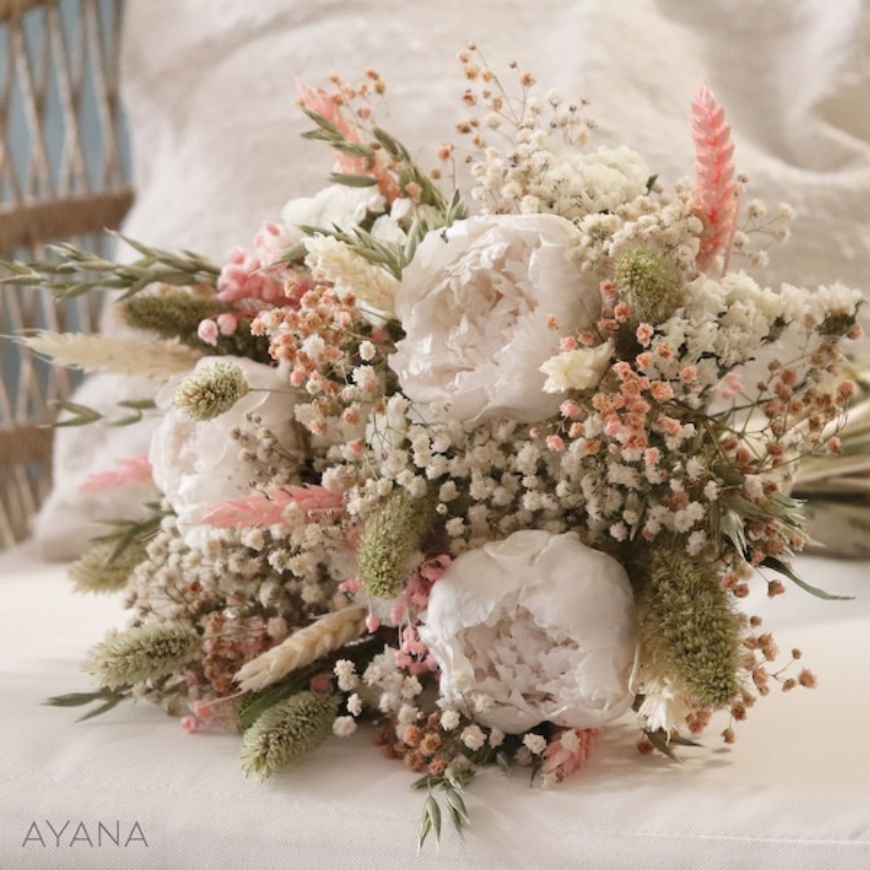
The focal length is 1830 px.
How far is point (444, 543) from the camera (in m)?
0.653
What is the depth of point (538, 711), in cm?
62.1
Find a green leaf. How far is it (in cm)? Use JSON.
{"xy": [802, 583], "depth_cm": 59.4}
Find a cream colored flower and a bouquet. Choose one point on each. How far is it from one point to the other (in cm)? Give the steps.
Cream colored flower: pixel (577, 369), depth ≈ 58.5 cm
Bouquet: pixel (461, 450), depth ≈ 64.1 cm
Gap across the image ≈ 4.5 cm
Depth gap = 64.1 − 58.5 = 5.6 cm
Distance = √(gap across the image² + depth gap²) = √(4.5² + 5.6²) = 7.2 cm
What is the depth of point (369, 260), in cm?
64.4
